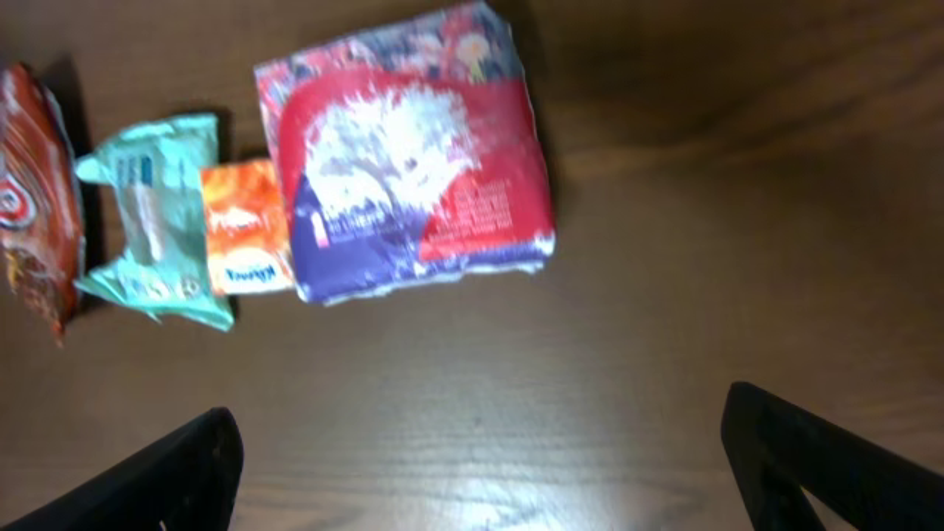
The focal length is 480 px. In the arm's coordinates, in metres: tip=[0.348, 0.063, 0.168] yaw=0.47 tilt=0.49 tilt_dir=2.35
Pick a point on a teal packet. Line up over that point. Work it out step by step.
Teal packet: at (149, 161)
Spot straight below the gripper: (518, 335)
Offset right in the picture ≈ -0.204 m
Offset up in the picture ≈ 0.097 m
Picture right, in the arm's axes = (cos(yaw), sin(yaw)) = (cos(0.47), sin(0.47)) = (0.892, 0.453)
Picture up, in the arm's axes = (-sin(yaw), cos(yaw)) = (-0.453, 0.892)
Move = offset right × picture right + offset up × picture up = -0.204 × (0.892, 0.453) + 0.097 × (-0.453, 0.892) = (-0.226, -0.006) m
New position = tip + move = (0.348, 0.063) + (-0.226, -0.006) = (0.122, 0.057) m
Distance to move = √((-0.226)² + (-0.006)²) = 0.226 m
Already lined up (within 0.02 m)? 0.226 ≥ 0.02, so no
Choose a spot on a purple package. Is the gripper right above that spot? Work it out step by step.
Purple package: at (398, 117)
Spot straight below the gripper: (518, 335)
Offset right in the picture ≈ -0.051 m
Offset up in the picture ≈ 0.107 m
Picture right, in the arm's axes = (cos(yaw), sin(yaw)) = (cos(0.47), sin(0.47)) = (0.892, 0.453)
Picture up, in the arm's axes = (-sin(yaw), cos(yaw)) = (-0.453, 0.892)
Move = offset right × picture right + offset up × picture up = -0.051 × (0.892, 0.453) + 0.107 × (-0.453, 0.892) = (-0.094, 0.072) m
New position = tip + move = (0.348, 0.063) + (-0.094, 0.072) = (0.254, 0.135) m
Distance to move = √((-0.094)² + 0.072²) = 0.118 m
Lined up (within 0.02 m)? 0.118 ≥ 0.02, so no
